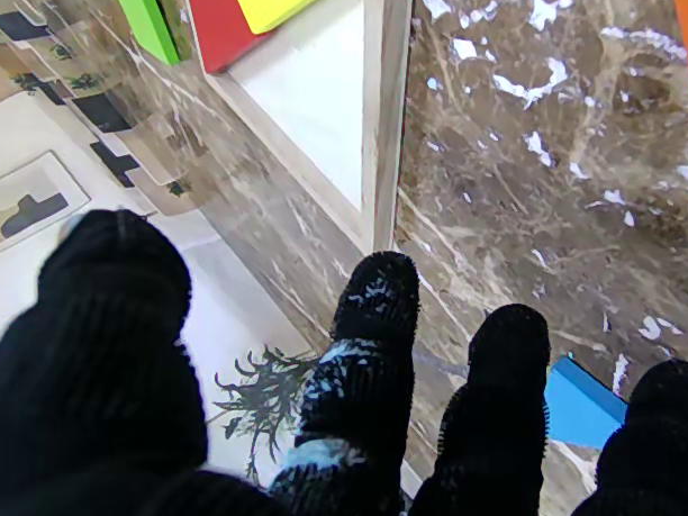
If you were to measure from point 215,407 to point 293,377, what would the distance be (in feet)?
0.218

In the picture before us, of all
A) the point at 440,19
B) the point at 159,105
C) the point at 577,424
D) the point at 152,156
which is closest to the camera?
the point at 440,19

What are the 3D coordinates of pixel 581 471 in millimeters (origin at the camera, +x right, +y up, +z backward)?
(97, -86, -241)

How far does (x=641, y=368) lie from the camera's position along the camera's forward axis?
0.178 m

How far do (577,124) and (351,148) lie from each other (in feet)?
0.386

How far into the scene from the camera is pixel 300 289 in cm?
45.6

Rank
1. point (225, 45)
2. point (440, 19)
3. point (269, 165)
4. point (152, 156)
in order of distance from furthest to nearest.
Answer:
point (152, 156) > point (269, 165) > point (225, 45) > point (440, 19)

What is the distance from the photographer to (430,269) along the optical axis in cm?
26.0

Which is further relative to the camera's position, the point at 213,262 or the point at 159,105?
the point at 213,262

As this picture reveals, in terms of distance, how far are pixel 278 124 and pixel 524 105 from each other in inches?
6.36

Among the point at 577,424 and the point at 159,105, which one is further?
the point at 159,105

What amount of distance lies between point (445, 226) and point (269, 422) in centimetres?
33.0

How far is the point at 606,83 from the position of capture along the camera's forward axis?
0.137 meters

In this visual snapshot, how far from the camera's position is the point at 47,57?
0.790 metres

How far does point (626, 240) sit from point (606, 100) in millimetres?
39

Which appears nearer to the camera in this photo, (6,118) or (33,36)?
(6,118)

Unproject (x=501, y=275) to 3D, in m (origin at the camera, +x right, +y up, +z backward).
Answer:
(0.057, -0.006, -0.217)

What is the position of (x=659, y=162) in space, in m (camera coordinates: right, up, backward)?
(0.074, 0.023, -0.136)

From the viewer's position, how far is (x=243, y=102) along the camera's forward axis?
1.059 ft

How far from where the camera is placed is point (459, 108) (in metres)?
0.188

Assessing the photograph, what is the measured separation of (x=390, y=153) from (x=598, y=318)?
97 millimetres

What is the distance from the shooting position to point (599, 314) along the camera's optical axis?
182mm

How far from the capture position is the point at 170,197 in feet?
2.065
